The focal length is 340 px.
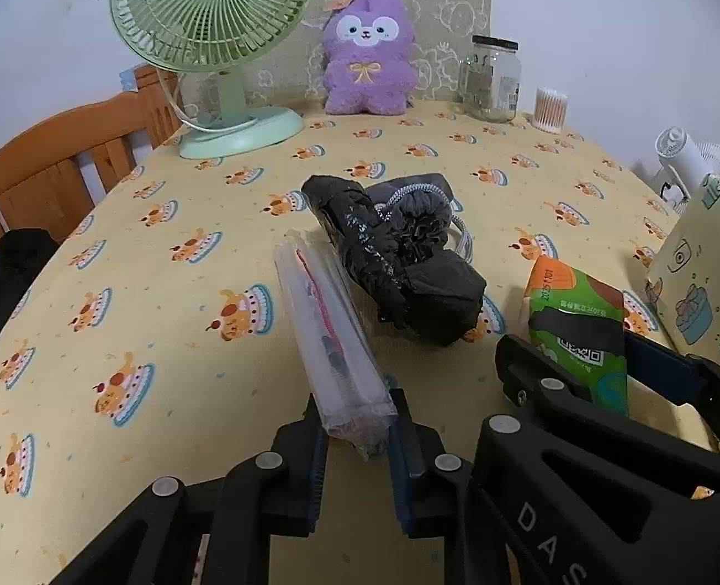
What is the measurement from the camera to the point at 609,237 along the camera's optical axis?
0.23m

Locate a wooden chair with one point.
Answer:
[52,177]

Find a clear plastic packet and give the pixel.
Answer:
(328,342)

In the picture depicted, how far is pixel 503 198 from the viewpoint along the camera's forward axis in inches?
10.34

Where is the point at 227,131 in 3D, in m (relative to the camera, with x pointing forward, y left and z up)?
(0.354, 0.158, 0.196)

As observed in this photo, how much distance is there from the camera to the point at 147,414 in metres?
0.13

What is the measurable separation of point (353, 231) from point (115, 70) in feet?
2.22

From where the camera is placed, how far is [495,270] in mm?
194

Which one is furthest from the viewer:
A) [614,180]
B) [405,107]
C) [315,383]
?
[405,107]

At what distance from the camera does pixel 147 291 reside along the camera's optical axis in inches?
7.40

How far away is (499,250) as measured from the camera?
209 millimetres

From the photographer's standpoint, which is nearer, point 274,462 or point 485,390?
point 274,462

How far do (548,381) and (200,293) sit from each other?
180 mm

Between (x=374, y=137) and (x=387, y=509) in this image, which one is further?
(x=374, y=137)

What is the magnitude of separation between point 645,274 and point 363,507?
25.4cm

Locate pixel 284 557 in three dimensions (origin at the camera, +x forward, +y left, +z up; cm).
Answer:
(8.8, 2.6, -9.0)

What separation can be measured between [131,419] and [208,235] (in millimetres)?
145

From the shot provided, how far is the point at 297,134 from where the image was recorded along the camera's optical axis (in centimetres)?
39.7

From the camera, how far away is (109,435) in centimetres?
11.7
